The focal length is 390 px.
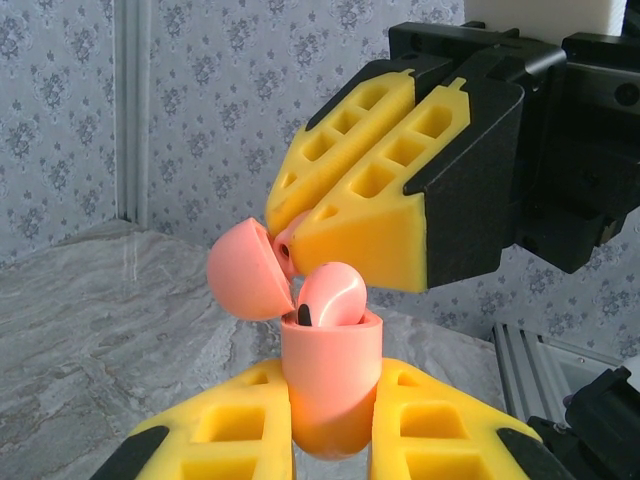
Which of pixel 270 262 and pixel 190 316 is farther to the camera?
pixel 190 316

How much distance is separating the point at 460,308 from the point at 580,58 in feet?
2.113

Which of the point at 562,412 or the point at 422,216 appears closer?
the point at 422,216

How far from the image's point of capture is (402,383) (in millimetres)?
79

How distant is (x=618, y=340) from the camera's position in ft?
2.136

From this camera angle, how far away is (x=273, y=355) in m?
0.501

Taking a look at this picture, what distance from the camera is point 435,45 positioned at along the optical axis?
0.125 meters

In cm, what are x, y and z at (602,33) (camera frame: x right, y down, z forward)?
(7.5, -5.5, 10.3)

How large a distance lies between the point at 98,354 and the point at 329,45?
1.762 ft

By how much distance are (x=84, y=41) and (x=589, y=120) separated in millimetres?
702

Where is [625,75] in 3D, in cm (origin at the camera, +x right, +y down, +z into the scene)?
(7.2, -3.9, 9.1)

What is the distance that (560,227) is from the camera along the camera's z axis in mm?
115

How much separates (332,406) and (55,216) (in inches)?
27.97

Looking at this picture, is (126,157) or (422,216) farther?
(126,157)

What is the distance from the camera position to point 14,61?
502 millimetres

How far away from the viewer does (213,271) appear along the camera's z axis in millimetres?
88

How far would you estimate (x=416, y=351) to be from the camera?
566mm

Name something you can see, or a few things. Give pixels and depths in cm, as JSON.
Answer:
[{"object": "coral-red charging case", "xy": [332, 370], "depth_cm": 7.1}]
